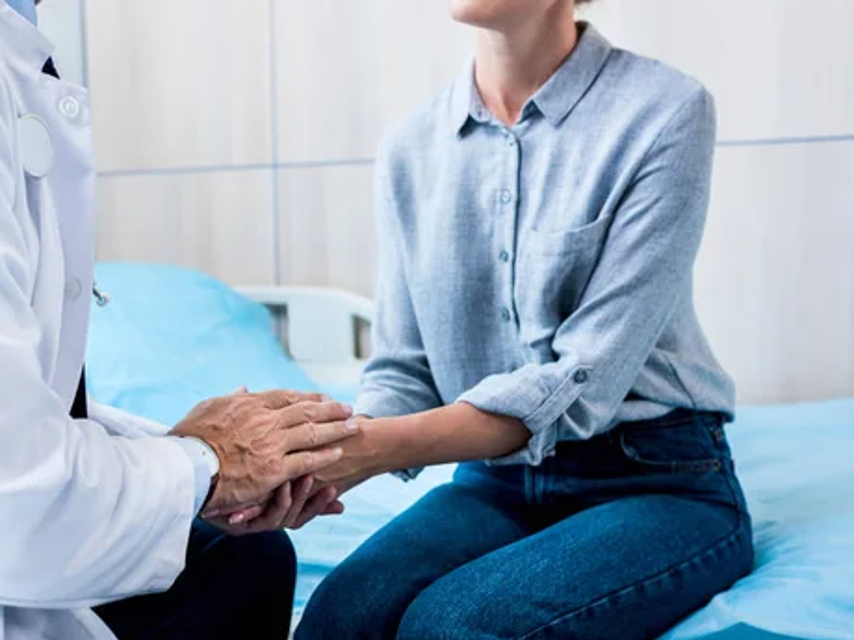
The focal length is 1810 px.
The width across the gray button-up shirt @ x=548, y=253 works out to 0.4 metres.
Taking its longest dimension, the rolled-up sleeve @ x=617, y=294 measures about 0.4 metres.
